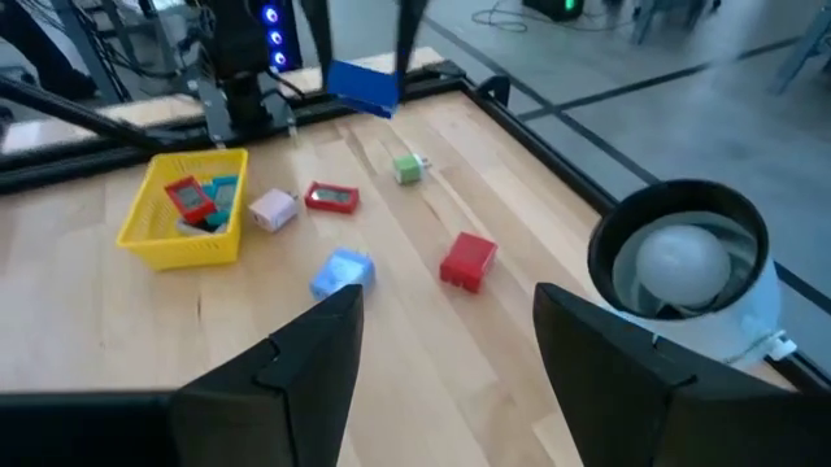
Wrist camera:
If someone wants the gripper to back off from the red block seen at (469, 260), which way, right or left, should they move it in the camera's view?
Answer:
left
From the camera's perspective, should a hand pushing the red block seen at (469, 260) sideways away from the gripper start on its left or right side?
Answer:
left
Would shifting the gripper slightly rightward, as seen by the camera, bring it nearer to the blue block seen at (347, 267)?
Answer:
no
